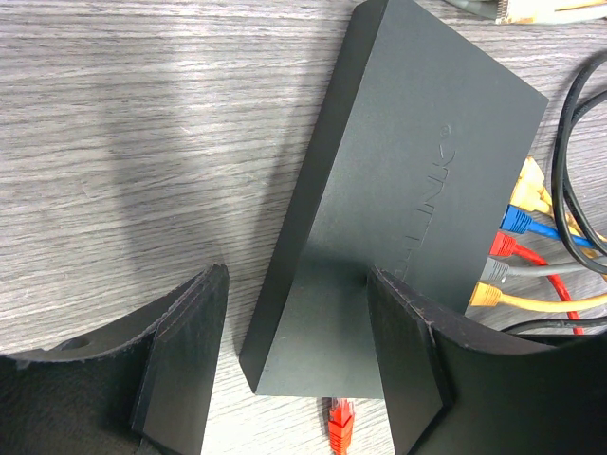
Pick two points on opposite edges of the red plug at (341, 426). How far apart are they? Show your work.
Physical span ≈ 1.2 cm
Opposite edges: (328, 426), (352, 426)
Span in pixels = 352 − 328 = 24 px
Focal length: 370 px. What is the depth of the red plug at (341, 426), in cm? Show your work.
Distance from the camera = focal length × physical span / span in pixels = 370 × 1.2 / 24 = 18.5 cm
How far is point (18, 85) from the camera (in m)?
0.111
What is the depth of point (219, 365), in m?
0.163
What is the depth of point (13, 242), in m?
0.121
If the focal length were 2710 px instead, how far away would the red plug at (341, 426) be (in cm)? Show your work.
Distance from the camera = focal length × physical span / span in pixels = 2710 × 1.2 / 24 = 135.5 cm
